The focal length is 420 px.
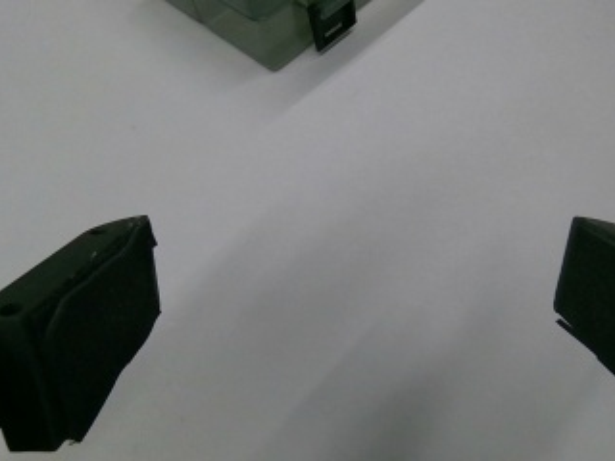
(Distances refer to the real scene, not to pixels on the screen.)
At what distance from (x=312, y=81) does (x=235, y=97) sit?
0.129 feet

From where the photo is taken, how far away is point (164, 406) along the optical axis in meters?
0.145

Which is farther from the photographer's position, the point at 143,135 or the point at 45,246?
the point at 143,135

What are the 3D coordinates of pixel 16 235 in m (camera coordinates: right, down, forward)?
(-0.129, 0.002, 0.190)

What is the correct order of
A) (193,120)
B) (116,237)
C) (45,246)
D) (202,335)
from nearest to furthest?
(116,237) → (202,335) → (45,246) → (193,120)

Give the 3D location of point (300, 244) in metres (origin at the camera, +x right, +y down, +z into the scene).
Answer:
(-0.002, 0.006, 0.167)

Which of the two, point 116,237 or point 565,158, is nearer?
point 116,237

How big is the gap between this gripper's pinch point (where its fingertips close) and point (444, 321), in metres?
0.056

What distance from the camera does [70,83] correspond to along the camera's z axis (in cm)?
23.6

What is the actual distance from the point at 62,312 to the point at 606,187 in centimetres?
18.4

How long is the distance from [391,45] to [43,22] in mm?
220

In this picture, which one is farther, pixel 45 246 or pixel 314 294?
pixel 45 246

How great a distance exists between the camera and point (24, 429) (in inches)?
2.54

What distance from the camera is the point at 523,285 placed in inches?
5.74

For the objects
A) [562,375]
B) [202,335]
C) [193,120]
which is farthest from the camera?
[193,120]

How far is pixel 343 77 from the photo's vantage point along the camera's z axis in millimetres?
207

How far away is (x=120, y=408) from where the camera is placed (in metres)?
0.147

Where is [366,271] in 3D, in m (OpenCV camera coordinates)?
(0.022, 0.016, 0.157)

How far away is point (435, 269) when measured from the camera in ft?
0.504

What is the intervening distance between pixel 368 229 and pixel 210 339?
73mm

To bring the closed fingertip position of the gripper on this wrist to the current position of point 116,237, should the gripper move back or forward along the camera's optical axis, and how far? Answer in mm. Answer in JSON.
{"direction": "back", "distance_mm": 29}

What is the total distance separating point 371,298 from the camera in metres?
0.152

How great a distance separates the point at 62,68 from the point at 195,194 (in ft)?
0.435

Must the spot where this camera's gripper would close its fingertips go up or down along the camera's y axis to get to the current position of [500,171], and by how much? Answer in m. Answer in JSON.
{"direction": "up", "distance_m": 0.026}

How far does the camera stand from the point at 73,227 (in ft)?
0.616

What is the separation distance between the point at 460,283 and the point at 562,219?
0.159 ft

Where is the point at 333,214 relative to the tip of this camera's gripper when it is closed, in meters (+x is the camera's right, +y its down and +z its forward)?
(-0.004, -0.009, 0.060)
